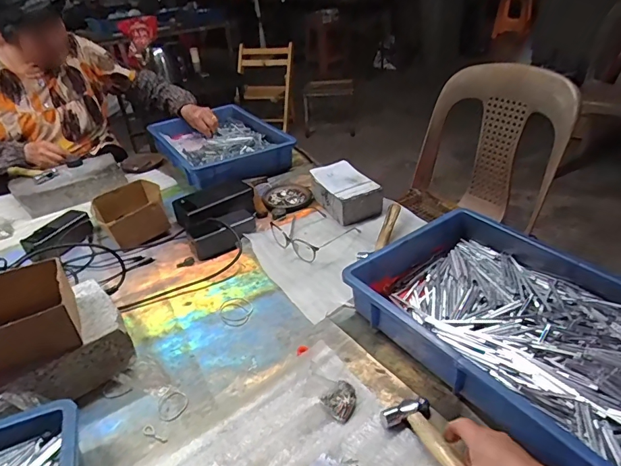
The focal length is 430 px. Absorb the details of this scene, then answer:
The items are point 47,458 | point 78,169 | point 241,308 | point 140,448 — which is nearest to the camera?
point 47,458

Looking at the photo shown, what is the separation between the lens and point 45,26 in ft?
3.29

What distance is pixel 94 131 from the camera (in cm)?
125.7

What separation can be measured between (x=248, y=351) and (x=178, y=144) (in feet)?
2.46

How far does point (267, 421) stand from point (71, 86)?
1.10 meters

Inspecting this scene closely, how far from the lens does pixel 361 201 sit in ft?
2.74

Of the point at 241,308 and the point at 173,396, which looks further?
the point at 241,308

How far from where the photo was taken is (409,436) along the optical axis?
49.4cm

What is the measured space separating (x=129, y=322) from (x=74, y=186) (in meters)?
0.47

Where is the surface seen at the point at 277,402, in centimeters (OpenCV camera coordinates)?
(-4.2, 21.2, 53.6)

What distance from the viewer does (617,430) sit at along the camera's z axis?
440 mm

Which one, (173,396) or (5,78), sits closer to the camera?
(173,396)

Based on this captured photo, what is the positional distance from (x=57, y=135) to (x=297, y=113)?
1498mm

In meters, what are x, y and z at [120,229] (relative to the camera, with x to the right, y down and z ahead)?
(-0.366, -0.006, 0.822)

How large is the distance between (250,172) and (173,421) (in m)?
0.62

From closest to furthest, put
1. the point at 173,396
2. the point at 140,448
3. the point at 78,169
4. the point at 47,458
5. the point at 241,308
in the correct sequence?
the point at 47,458, the point at 140,448, the point at 173,396, the point at 241,308, the point at 78,169

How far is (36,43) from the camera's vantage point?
1.03 m

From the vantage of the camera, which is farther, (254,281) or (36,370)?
(254,281)

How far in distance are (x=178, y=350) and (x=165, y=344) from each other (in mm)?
27

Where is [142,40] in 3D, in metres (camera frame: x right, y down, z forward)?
(-0.838, -0.962, 2.130)

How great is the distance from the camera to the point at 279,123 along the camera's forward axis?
2.46 metres

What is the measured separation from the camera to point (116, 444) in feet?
1.68

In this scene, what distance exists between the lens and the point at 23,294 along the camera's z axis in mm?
561
